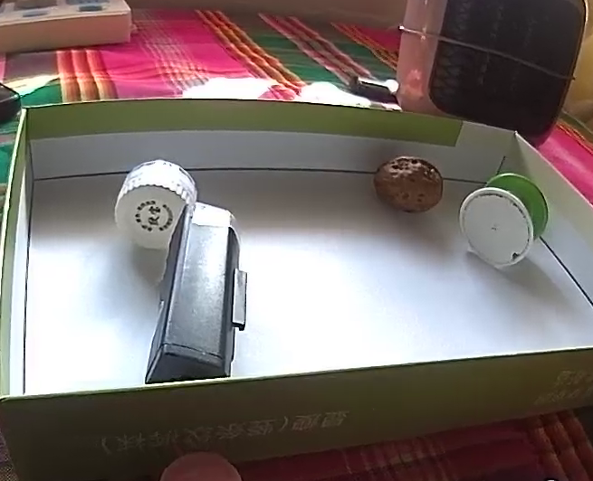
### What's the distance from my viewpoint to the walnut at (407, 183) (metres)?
0.238 metres

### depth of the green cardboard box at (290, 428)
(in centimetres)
12.7 centimetres

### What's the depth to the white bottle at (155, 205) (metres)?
0.182 metres

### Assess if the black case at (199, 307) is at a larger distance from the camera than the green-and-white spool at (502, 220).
nope

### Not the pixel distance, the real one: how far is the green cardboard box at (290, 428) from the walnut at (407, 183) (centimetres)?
14.0 centimetres

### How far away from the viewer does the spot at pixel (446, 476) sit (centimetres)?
14.6 centimetres

